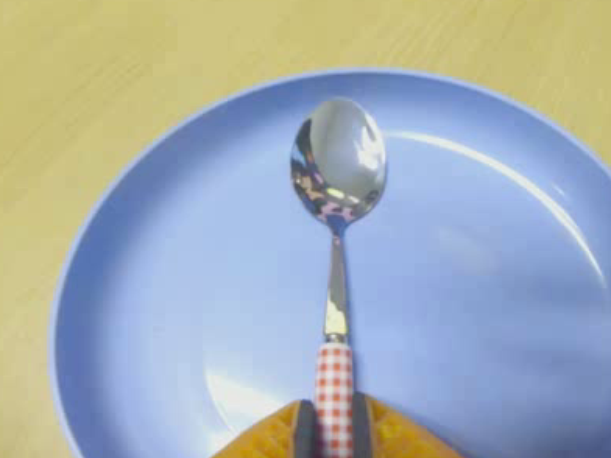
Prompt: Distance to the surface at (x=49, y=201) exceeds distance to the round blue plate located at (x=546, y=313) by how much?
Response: 6.7 cm, approximately.

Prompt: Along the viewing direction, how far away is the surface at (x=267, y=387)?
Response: The depth is 15.8 cm.

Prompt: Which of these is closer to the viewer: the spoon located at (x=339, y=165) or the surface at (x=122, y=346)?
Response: That would be the surface at (x=122, y=346).

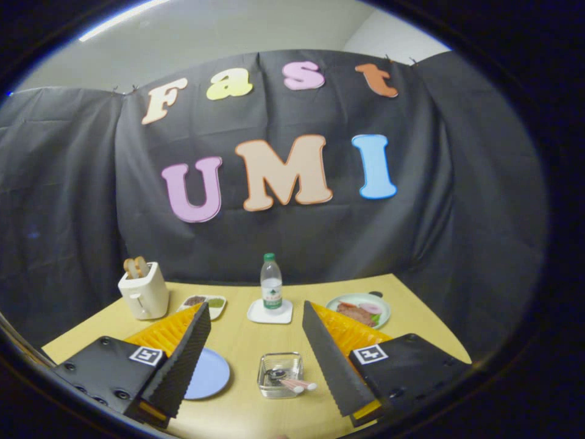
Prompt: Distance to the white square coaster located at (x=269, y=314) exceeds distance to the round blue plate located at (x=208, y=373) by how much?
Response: 27.5 cm, approximately.

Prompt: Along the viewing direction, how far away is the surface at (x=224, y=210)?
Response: The depth is 79.8 cm.

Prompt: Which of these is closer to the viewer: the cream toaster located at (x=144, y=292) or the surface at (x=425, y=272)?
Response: That would be the cream toaster located at (x=144, y=292).

